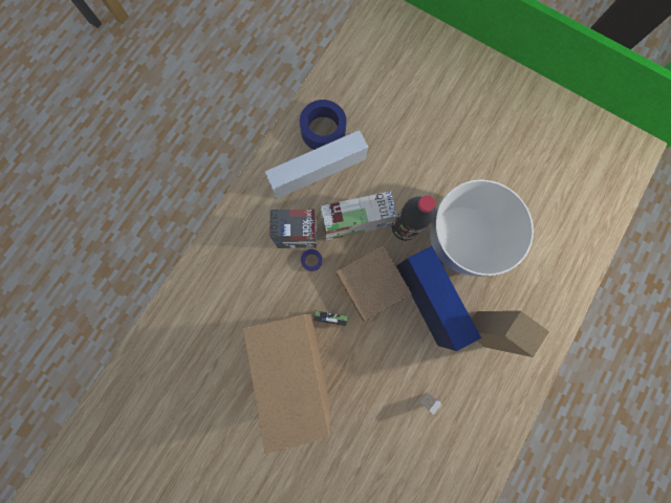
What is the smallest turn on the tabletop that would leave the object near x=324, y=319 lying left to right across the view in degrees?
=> 9
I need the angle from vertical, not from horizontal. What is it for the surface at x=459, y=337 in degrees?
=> 90
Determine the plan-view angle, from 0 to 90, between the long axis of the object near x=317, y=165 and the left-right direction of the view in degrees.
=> 26
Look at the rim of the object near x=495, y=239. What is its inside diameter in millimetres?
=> 199
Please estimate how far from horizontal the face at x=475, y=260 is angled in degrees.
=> 1
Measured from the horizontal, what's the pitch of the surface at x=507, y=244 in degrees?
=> 74
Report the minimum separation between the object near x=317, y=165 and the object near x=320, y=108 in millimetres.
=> 11
